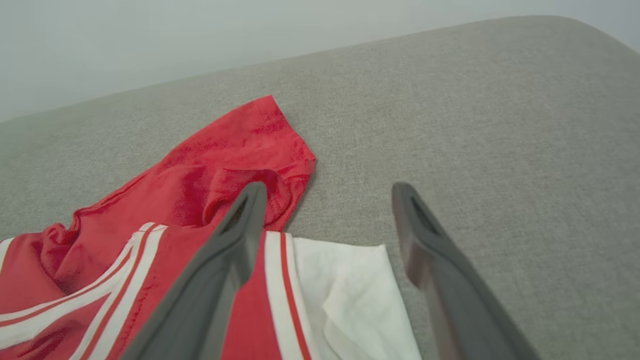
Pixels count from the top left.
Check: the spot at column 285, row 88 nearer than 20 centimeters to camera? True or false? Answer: False.
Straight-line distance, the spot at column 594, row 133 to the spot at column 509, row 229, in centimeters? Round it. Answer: Around 12 centimeters.
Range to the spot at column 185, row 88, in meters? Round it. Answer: Around 0.43 meters.
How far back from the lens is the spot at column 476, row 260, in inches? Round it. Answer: Around 7 inches.
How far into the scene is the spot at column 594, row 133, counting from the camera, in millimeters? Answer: Around 238 millimeters.
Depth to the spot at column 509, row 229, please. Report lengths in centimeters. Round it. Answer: Around 20 centimeters.
